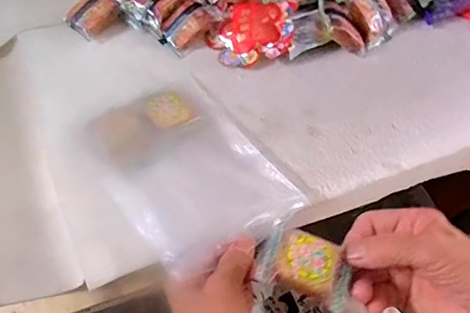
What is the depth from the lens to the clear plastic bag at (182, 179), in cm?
38.1
